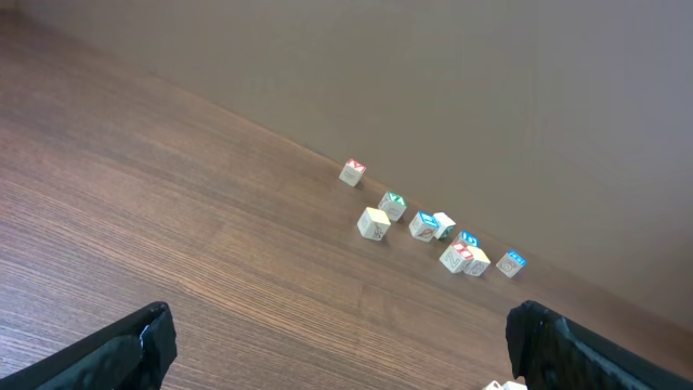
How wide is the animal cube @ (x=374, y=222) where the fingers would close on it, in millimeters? 36 millimeters
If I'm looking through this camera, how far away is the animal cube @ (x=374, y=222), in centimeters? 45.8 centimeters
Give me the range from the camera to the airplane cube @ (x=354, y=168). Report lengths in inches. 22.3 inches
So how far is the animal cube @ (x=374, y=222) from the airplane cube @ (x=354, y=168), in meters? 0.135 meters
